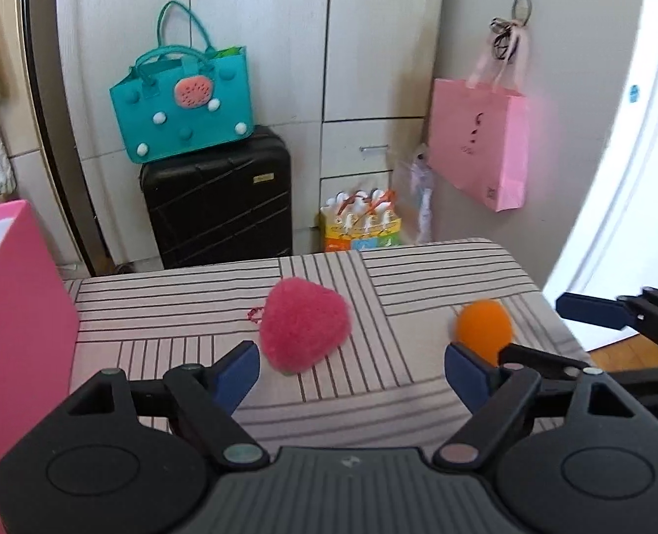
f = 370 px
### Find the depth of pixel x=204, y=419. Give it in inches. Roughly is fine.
about 3 inches

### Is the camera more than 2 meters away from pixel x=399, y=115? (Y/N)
N

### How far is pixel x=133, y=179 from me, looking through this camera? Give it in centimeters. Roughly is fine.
about 92 centimeters

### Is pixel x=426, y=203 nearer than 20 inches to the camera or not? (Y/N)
N

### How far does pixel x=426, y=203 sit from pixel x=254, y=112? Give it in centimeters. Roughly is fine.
about 58 centimeters

